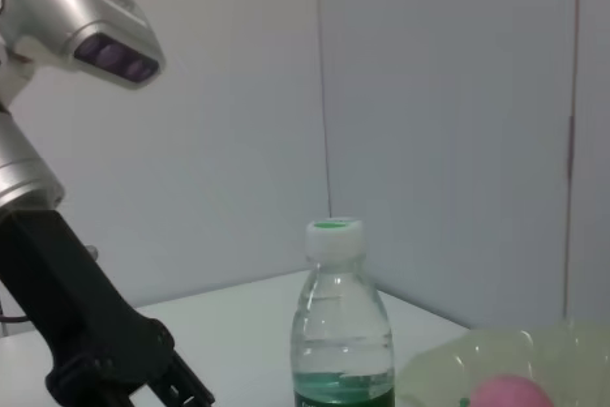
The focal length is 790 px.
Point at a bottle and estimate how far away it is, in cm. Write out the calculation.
Location: (342, 335)
Edges: (292, 375), (394, 369)
Size in the image = √((394 - 292)² + (375 - 369)²) = 102 px
Real size ≈ 5.9 cm
Depth = focal length · real size / size in the image = 790 · 5.9 / 102 = 45.7 cm
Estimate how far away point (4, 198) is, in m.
0.39
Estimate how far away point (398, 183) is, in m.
0.83
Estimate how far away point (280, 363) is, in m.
0.72
